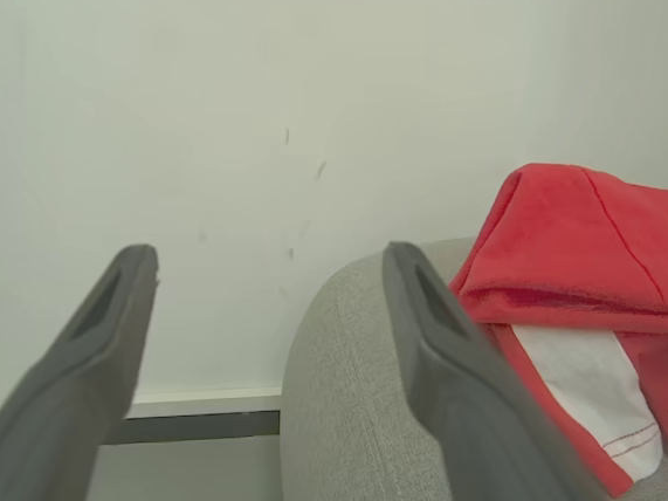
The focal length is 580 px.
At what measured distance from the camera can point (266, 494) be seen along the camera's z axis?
2.073 ft

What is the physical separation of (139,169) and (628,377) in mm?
441

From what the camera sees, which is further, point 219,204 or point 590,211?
point 219,204

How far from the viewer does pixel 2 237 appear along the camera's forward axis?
0.542m

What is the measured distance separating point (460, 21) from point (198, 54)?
0.770ft

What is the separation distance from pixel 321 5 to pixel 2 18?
10.75 inches

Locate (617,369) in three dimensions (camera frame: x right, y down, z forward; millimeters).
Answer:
(119, 50, 248)

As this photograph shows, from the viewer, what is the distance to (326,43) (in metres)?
0.507

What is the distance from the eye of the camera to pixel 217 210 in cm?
56.2

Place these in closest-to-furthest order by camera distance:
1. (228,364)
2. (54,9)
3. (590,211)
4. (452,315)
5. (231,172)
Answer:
1. (452,315)
2. (590,211)
3. (54,9)
4. (231,172)
5. (228,364)

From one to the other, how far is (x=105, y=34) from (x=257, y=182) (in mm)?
188

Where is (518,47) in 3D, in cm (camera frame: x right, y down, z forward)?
(16.7, -18.6, 53.1)

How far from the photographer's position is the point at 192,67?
0.499m

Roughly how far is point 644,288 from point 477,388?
0.192 m

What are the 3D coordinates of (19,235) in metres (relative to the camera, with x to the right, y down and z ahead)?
(-0.315, -0.015, 0.544)

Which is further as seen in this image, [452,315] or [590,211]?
[590,211]

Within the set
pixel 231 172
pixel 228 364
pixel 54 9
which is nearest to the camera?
pixel 54 9

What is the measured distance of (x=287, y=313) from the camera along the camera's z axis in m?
0.624

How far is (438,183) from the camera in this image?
581 millimetres

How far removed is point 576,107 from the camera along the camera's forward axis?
22.19 inches

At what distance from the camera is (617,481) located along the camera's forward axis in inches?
9.44

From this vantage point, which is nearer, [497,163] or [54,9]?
[54,9]

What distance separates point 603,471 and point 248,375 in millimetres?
467
